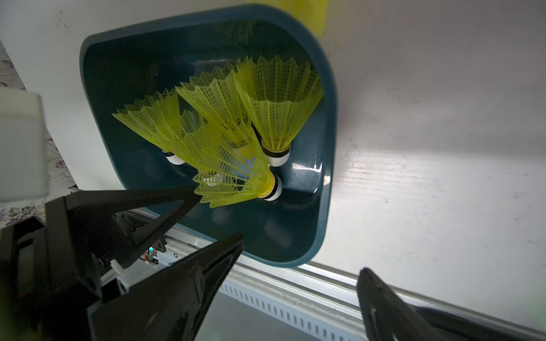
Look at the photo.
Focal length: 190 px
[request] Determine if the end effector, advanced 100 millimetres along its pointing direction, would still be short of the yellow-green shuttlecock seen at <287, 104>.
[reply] No.
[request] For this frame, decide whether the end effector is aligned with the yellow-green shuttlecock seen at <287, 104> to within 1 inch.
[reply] No.
